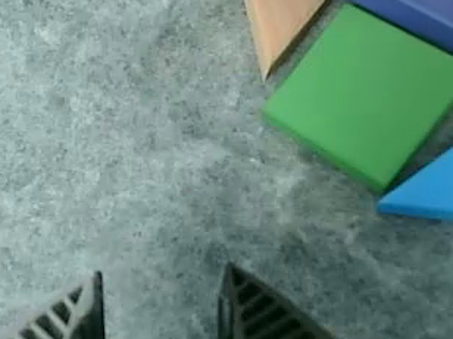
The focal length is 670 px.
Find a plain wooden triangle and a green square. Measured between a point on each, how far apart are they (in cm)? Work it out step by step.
Plain wooden triangle: pixel (283, 0), depth ≈ 16.3 cm
Green square: pixel (371, 88), depth ≈ 14.8 cm
Offset across the image ≈ 2.9 cm
Depth offset = 16.3 - 14.8 = 1.5 cm
Straight-line distance = √(offset across the image² + depth offset²) = √(2.9² + 1.5²) = 3.3 cm
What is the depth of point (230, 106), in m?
0.165
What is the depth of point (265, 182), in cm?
15.8
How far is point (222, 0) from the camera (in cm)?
17.5
